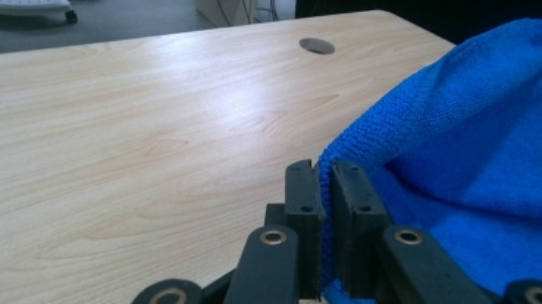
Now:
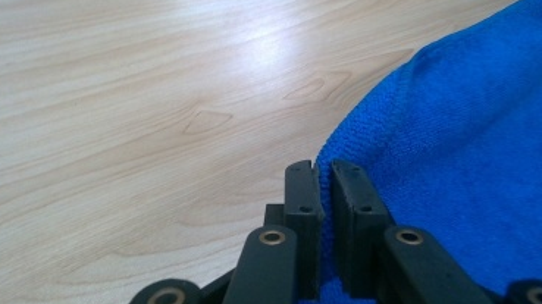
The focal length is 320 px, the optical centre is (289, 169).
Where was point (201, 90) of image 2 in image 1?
[164, 124]
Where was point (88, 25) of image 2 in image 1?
[75, 79]
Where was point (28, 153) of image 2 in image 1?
[19, 169]
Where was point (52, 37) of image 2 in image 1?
[45, 88]
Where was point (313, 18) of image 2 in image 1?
[259, 73]
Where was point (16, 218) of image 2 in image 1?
[6, 213]
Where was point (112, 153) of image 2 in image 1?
[88, 168]
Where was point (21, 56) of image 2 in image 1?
[18, 101]
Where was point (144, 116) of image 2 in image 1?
[116, 143]
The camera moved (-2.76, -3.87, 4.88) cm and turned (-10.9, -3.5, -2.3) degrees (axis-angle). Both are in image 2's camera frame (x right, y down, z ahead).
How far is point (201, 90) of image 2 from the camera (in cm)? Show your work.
Same point in image 1: (164, 124)
Lens distortion: small
Without the rotation = (164, 124) rotated by (10.9, 3.5, 2.3) degrees = (184, 56)
Shift in y = 56 - 90 = -34 px
Pixels from centre = 56 - 169 = -113 px
Depth = (focal length × move down - pixels from centre × move ahead) / shift = (320 × (-3.87) - (-113) × 4.88) / (-34) = (-1238.4 - (-551.44)) / (-34) = -686.96 / (-34) = 20.2 cm
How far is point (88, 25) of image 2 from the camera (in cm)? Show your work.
Same point in image 1: (75, 79)
Lens distortion: small
Without the rotation = (75, 79) rotated by (10.9, 3.5, 2.3) degrees = (92, 5)
Shift in y = 5 - 25 = -20 px
Pixels from centre = 5 - 169 = -164 px
Depth = (focal length × move down - pixels from centre × move ahead) / shift = (320 × (-3.87) - (-164) × 4.88) / (-20) = (-1238.4 - (-800.32)) / (-20) = -438.08 / (-20) = 21.9 cm
